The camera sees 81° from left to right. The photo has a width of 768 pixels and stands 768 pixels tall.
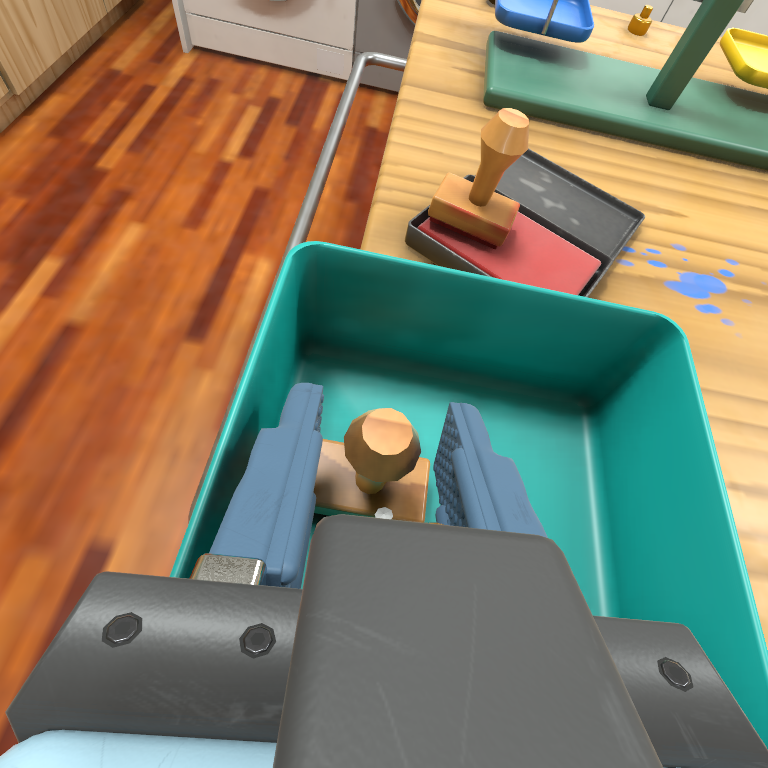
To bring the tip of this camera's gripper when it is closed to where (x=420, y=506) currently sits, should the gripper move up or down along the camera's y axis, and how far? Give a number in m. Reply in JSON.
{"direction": "down", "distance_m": 0.033}

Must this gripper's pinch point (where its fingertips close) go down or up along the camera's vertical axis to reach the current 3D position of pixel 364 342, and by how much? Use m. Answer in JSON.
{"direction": "up", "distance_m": 0.036}

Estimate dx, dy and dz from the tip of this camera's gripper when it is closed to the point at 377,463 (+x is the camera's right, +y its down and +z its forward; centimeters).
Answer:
(-0.1, 0.9, -2.1)

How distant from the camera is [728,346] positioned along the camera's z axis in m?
0.275

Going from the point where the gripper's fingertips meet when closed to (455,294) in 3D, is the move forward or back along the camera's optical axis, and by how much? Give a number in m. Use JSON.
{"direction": "forward", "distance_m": 0.028}

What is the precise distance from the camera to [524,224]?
0.930ft

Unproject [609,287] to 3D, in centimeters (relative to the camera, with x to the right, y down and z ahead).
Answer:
(14.4, -6.2, 28.6)

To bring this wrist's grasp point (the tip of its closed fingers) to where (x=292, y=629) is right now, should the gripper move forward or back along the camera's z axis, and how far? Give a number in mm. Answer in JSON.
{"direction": "back", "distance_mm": 94}

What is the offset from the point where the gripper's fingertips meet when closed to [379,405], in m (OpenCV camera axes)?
(-0.001, -0.005, 0.060)

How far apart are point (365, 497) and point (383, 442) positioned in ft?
0.158

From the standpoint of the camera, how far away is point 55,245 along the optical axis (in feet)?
3.721

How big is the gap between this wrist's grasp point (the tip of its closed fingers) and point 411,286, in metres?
0.063

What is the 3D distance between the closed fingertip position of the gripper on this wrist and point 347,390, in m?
0.065

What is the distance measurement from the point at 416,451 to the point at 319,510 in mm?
57

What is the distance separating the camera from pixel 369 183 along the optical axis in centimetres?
142.7

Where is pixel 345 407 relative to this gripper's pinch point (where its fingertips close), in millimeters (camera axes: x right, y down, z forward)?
(-17, -4, 57)

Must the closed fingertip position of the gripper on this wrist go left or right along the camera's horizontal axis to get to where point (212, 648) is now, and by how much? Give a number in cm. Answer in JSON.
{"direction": "left", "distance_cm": 2.2}

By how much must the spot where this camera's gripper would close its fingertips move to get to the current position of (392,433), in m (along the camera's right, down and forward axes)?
(0.004, 0.000, -0.020)

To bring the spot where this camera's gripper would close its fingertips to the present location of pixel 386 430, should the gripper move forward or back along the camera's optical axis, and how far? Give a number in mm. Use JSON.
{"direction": "back", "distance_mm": 20}
